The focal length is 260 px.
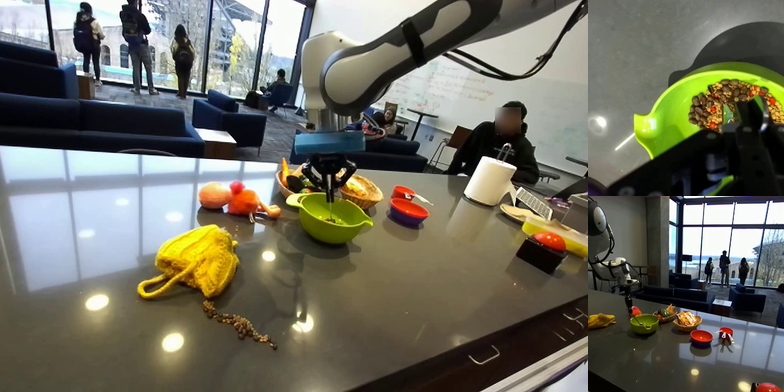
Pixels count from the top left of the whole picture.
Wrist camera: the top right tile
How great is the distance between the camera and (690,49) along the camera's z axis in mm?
325

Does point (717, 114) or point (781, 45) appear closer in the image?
point (781, 45)

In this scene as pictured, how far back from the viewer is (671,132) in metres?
0.341

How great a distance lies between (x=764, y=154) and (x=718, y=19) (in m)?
0.229

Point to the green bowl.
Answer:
(677, 111)

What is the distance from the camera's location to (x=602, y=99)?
42.1 centimetres

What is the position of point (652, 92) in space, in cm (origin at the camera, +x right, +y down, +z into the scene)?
(-4.7, -0.8, 37.8)

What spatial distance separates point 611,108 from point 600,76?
5.4cm

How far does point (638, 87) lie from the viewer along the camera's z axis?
383 mm

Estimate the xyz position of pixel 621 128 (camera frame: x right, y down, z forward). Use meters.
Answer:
(-0.105, 0.050, 0.433)

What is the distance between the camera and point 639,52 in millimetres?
357

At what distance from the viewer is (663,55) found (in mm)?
345

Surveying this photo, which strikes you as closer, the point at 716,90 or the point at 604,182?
the point at 716,90

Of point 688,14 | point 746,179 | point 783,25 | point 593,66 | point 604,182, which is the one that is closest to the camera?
point 746,179

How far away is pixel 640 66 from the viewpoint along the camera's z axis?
36.6 centimetres

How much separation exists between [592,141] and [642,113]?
135 millimetres

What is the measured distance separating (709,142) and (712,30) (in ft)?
0.711

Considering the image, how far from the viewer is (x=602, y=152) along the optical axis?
47.7 cm
